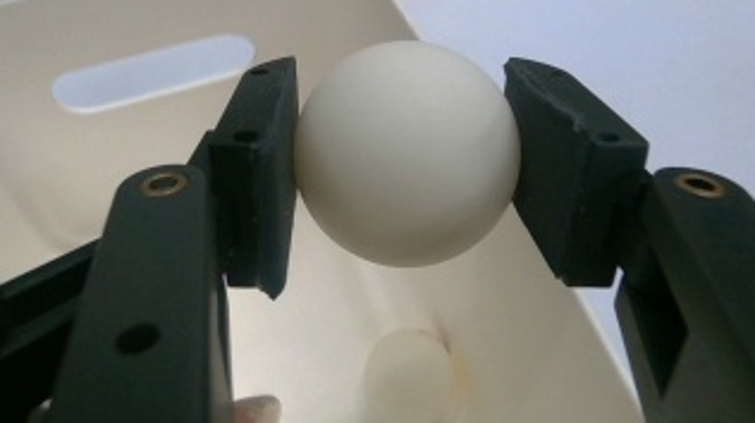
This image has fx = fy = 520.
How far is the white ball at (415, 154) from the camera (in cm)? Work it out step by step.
Real size ~ 4.4 cm
Opposite edges: (297, 154), (519, 154)
Size in the image = 519 - 297 = 222 px
Depth = focal length * real size / size in the image = 520 * 4.4 / 222 = 10.3 cm
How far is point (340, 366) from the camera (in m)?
0.25
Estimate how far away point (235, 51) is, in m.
0.36
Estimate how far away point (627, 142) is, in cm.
8.0
